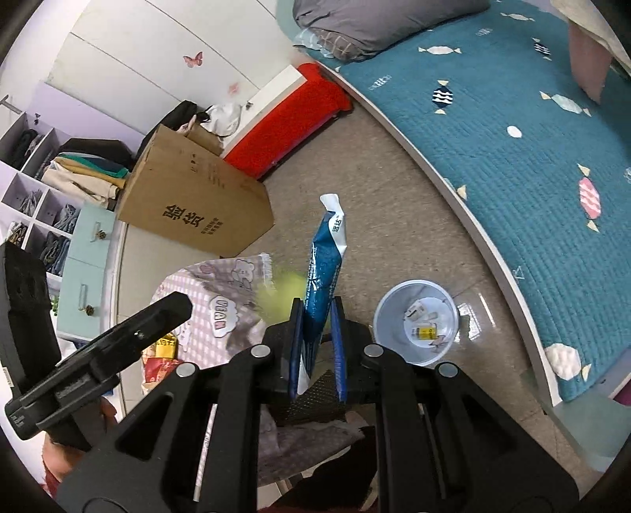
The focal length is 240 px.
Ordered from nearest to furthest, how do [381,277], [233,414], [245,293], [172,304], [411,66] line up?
[233,414]
[172,304]
[245,293]
[411,66]
[381,277]

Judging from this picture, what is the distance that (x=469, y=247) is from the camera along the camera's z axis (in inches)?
30.89

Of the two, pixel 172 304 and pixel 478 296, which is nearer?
pixel 172 304

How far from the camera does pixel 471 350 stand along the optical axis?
67.2cm

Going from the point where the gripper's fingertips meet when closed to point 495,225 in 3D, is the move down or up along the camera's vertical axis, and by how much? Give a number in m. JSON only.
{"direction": "up", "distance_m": 0.072}

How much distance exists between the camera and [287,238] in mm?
1327

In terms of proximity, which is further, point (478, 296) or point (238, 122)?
point (238, 122)

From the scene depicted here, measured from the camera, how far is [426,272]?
2.822 ft

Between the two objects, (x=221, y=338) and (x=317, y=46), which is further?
(x=317, y=46)

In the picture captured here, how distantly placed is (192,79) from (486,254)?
169.6 cm

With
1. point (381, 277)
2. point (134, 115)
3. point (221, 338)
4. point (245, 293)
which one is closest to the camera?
point (221, 338)

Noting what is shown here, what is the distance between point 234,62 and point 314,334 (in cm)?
161.6

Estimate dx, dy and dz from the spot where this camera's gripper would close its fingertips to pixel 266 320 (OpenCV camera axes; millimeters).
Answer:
(-96, 108, 303)

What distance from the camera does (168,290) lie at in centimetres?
53.1

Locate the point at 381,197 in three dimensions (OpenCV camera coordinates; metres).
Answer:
(0.289, -0.207, 1.070)

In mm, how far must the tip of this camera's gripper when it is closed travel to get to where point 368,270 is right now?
905

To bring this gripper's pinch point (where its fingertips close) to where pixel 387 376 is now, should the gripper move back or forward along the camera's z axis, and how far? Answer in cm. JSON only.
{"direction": "back", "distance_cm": 6.3}

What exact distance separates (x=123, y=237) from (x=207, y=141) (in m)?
0.73

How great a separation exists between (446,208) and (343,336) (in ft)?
3.13

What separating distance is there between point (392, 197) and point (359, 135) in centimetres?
45.9

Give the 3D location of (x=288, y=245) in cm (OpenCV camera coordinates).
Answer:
(-15.4, 1.1, 130.5)

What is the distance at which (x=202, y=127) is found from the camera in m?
1.22

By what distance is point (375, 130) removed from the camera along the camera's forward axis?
1.20 m

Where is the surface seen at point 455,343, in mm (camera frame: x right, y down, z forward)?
(492, 357, 715)

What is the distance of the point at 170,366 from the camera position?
1.279 ft

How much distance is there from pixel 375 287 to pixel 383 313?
0.911ft

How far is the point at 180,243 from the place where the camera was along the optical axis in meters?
1.28
